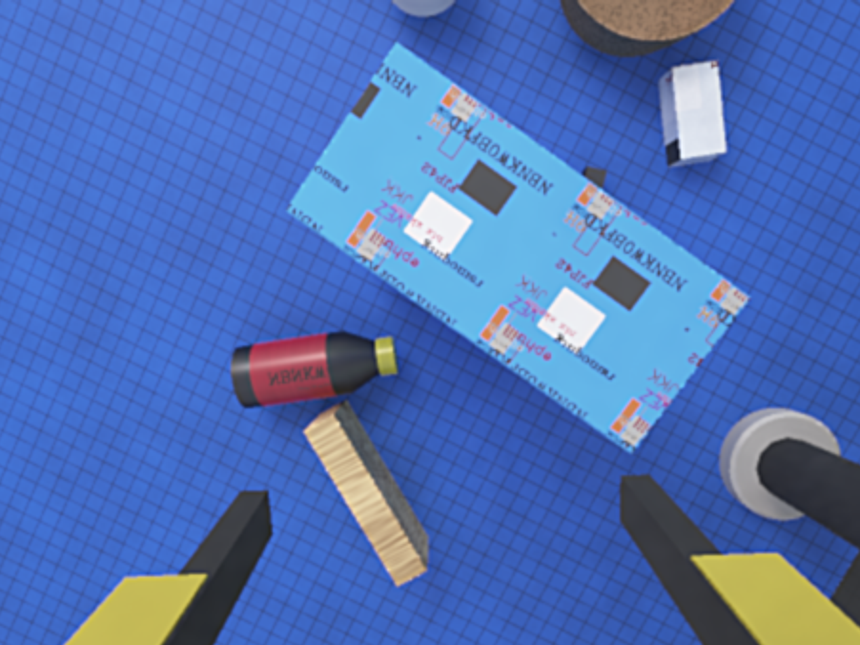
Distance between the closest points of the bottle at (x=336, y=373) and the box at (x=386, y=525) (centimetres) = 0.9 centimetres
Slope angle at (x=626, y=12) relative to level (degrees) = 0°
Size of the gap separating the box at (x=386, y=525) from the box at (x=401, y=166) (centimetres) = 11.2 centimetres
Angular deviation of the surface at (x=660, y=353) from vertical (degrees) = 90°
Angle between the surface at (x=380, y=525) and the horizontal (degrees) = 0°
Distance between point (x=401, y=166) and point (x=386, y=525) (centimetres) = 29.7 centimetres
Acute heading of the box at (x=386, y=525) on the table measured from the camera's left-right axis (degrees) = 60°
